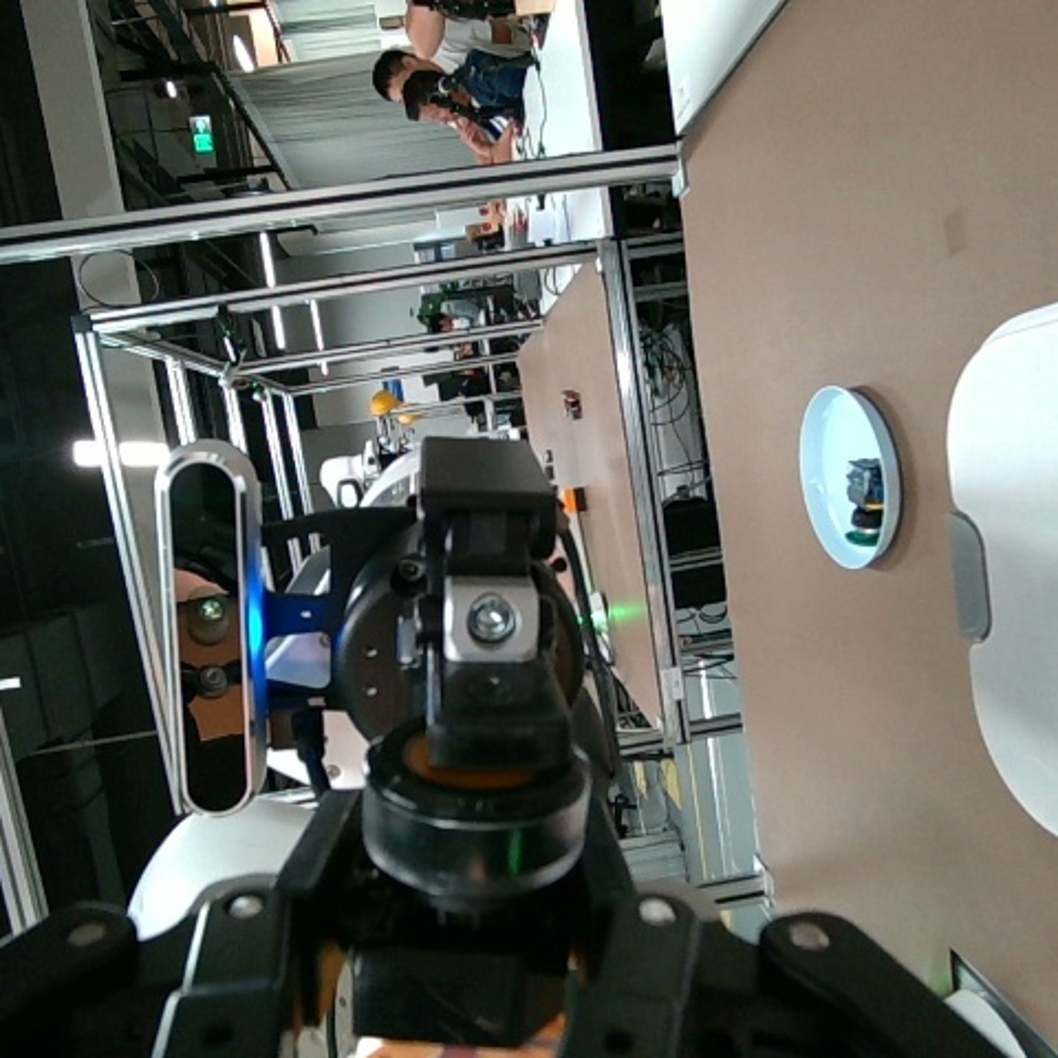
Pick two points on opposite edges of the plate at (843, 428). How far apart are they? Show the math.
Actual span ≈ 17.3 cm
Edges: (850, 391), (850, 567)
Span in pixels = 567 - 391 = 176 px
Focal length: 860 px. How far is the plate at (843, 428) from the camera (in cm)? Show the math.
Distance from the camera = focal length × actual span / span in pixels = 860 × 17.3 / 176 = 84.5 cm
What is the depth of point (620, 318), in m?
1.992
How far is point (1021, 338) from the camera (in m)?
0.351
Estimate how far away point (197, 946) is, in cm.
10.9
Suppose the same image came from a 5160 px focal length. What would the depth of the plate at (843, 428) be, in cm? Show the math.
Distance from the camera = focal length × actual span / span in pixels = 5160 × 17.3 / 176 = 507.2 cm
